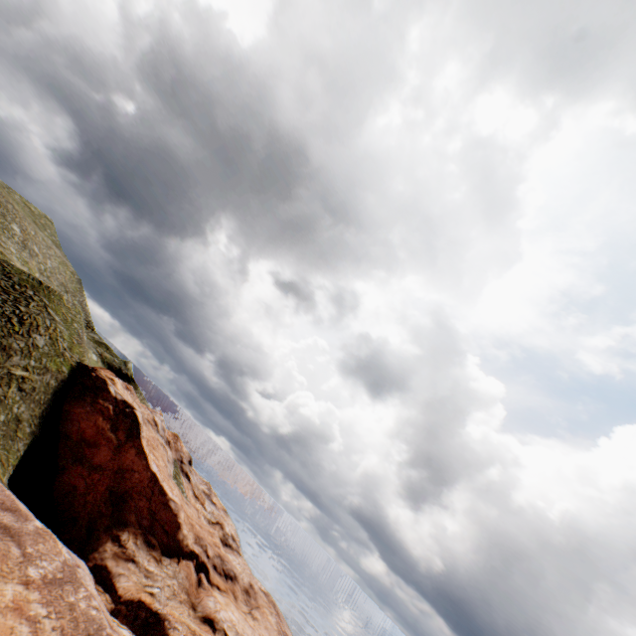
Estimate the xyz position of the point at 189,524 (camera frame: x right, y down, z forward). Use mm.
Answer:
(-15113, 24215, 37344)

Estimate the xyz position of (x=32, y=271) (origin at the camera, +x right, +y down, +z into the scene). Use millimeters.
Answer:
(-49105, -7942, 54656)

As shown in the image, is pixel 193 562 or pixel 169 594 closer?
pixel 169 594

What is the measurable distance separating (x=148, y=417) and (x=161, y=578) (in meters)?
20.7

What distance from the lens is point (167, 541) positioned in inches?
1344

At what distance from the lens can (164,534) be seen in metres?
34.1

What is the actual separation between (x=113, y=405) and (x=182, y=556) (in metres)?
18.3

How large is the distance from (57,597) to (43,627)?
1.74 m

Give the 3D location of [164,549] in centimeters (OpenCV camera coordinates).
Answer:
(-1633, 2457, 3381)

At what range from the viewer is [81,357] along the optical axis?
130 feet

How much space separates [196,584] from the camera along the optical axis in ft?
112

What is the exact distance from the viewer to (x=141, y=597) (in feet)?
88.5

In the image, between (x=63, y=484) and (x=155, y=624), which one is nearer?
(x=155, y=624)

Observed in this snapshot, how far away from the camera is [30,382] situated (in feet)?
103

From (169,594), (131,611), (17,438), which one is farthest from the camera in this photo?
(169,594)

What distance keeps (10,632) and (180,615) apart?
18.3 meters

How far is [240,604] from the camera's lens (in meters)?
38.1

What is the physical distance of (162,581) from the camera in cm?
3033

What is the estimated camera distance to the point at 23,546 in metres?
18.6

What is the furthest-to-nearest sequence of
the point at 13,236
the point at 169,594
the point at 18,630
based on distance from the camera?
the point at 13,236 > the point at 169,594 > the point at 18,630

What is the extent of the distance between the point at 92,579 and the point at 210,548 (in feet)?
48.0

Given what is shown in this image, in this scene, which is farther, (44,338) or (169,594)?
(44,338)

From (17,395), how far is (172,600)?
2414 centimetres
